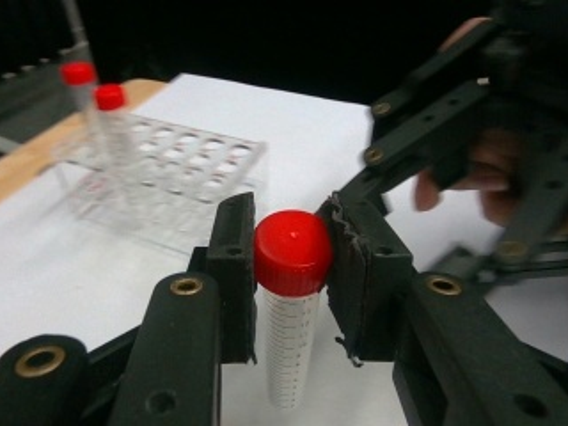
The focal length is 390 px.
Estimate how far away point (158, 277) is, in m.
0.298
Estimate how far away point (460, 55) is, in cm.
15.0
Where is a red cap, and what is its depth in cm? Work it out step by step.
Position in the image: (293, 245)
Edges: (292, 210), (292, 295)
Apparent size = 295 - 210 = 85 px
Real size ≈ 1.9 cm
Depth = focal length · real size / apparent size = 390 · 1.9 / 85 = 8.7 cm
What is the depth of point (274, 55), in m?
1.047
